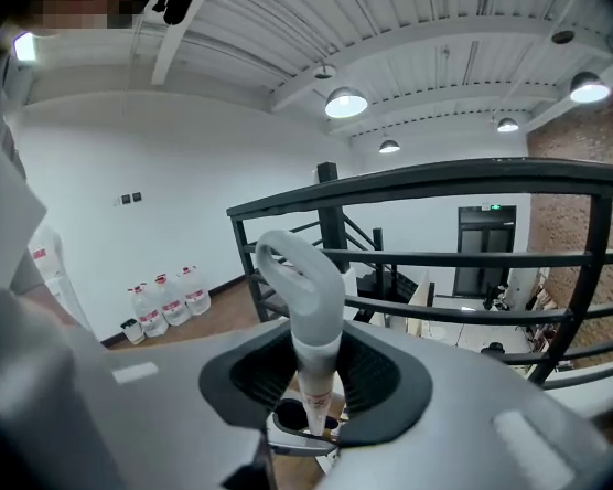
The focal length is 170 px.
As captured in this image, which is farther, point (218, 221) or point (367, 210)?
point (367, 210)

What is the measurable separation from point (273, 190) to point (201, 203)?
4.044 feet

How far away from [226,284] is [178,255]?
29.61 inches

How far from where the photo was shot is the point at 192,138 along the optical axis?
1663mm

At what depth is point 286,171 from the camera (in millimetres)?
2927

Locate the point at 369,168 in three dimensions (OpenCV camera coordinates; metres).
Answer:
(2.121, -2.593, 5.056)

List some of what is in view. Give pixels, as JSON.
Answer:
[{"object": "handle", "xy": [312, 340]}]

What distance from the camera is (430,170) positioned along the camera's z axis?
0.29m

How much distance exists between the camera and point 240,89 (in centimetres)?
197.3

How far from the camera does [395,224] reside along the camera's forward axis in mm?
5124

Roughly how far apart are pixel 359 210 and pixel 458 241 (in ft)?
11.12

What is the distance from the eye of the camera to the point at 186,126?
5.154ft

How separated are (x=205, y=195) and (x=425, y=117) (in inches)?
228.60

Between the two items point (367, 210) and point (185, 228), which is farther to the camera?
point (367, 210)

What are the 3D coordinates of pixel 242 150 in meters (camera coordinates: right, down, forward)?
(-0.984, -1.396, 2.219)

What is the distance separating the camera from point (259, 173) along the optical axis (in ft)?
8.22

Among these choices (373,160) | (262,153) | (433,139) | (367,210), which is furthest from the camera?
(367,210)

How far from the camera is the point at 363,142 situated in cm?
487.5
